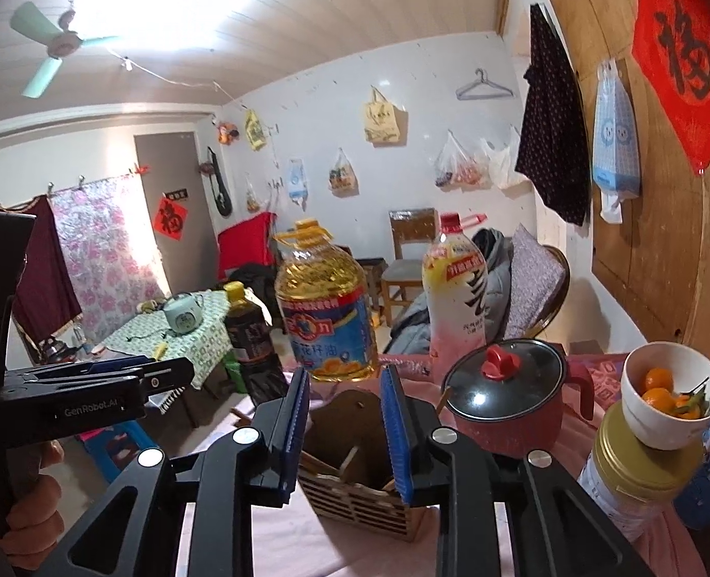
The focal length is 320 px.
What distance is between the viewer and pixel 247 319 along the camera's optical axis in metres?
0.503

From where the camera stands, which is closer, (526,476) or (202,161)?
(526,476)

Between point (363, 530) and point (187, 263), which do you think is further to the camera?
point (187, 263)

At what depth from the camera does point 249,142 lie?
2685 millimetres

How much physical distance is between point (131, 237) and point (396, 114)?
2336 mm

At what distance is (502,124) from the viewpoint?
6.302 feet

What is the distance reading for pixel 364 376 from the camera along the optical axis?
58.1cm

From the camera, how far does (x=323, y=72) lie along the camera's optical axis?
2.215m

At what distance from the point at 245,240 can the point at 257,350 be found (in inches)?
97.55

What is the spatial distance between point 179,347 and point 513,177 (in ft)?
7.853

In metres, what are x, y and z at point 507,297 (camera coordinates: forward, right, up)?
(0.972, 0.507, -0.027)

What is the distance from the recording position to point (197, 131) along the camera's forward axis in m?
2.741

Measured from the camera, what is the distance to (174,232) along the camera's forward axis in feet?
8.468

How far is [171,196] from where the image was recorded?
2.531 m

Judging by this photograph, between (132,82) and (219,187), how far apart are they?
1.540m

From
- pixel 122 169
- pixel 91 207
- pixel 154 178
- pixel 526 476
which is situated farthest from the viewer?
pixel 154 178

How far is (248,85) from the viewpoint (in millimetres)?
2304

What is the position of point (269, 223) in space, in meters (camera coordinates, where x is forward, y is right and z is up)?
(2.825, -0.784, 0.604)

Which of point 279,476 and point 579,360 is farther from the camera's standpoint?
point 579,360

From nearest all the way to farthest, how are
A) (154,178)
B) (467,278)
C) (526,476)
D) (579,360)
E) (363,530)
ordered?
1. (526,476)
2. (363,530)
3. (467,278)
4. (579,360)
5. (154,178)

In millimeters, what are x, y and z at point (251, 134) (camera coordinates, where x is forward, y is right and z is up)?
(2639, -962, 1458)

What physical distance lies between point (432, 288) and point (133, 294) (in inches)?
98.97

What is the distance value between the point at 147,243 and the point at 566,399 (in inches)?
112.89
